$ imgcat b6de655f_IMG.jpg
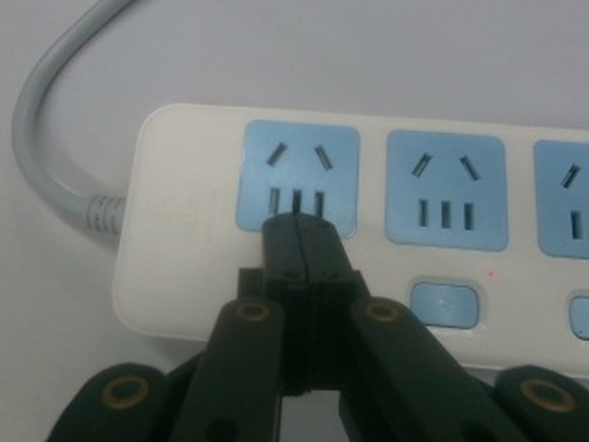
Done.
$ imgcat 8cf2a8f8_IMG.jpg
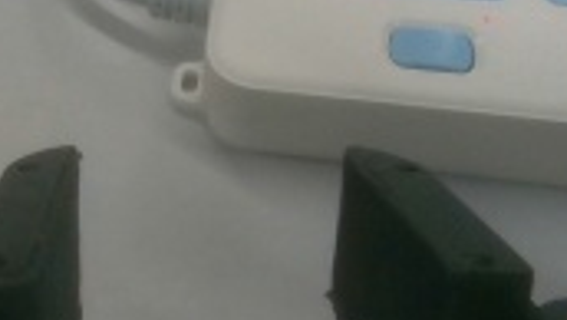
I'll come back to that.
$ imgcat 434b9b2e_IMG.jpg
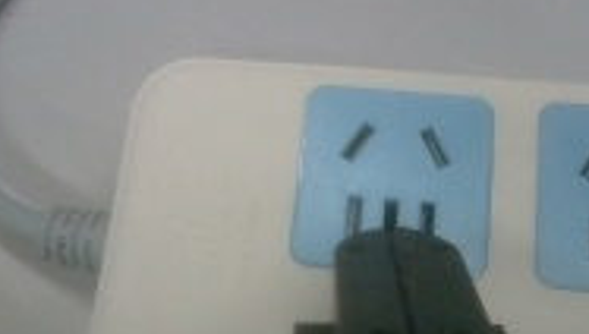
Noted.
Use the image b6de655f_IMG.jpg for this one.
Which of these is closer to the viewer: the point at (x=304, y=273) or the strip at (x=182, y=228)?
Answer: point at (x=304, y=273)
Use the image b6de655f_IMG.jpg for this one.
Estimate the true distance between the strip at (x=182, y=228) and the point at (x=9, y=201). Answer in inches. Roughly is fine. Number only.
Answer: 3
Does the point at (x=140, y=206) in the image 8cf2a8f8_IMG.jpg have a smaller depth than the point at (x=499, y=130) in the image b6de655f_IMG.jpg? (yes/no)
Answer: No.
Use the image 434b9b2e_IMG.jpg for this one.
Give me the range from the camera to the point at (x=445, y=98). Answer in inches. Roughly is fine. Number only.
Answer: 5
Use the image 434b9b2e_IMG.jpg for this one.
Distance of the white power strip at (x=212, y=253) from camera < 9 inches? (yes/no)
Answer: Yes.
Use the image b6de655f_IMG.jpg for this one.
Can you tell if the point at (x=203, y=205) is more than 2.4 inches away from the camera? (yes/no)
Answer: Yes.
